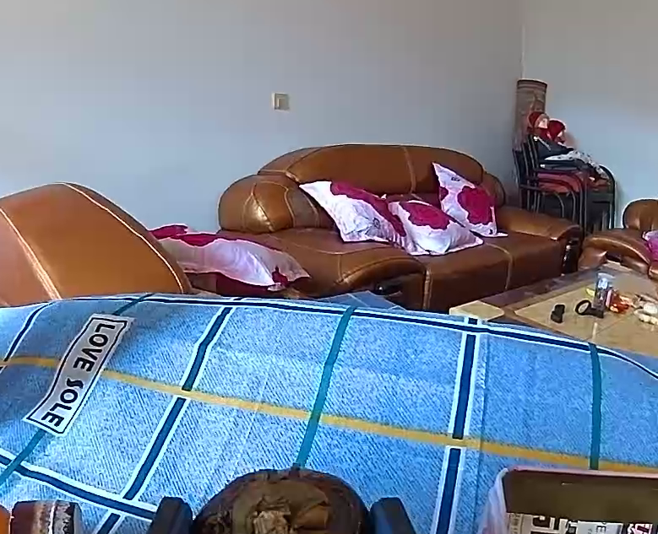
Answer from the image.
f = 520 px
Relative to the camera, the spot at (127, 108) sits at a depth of 2.2 metres.
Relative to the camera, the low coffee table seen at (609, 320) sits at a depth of 1.5 metres.
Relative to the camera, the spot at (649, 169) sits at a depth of 3.5 metres.
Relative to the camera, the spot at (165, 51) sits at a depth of 2.2 metres.
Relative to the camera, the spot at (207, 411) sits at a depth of 0.3 metres.
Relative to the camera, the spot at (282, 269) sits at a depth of 1.6 metres.
